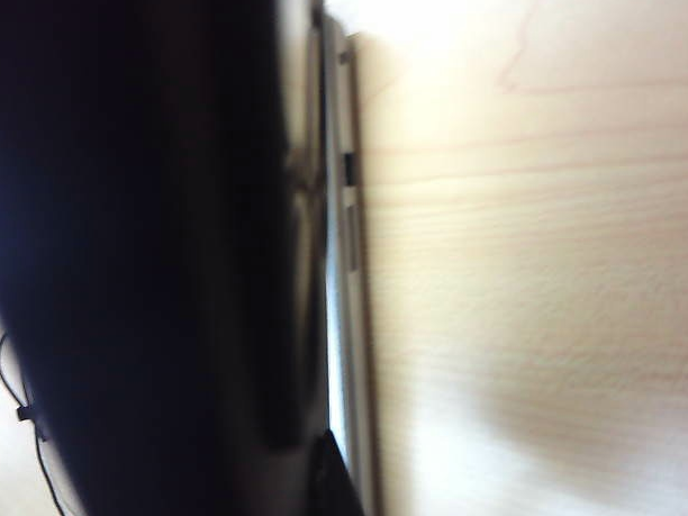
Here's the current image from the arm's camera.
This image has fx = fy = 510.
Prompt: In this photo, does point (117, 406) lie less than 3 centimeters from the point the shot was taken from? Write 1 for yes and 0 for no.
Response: 0

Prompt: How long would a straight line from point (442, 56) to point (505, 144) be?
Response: Approximately 4.4 centimeters

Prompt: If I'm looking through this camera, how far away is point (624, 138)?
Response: Approximately 14.4 centimeters

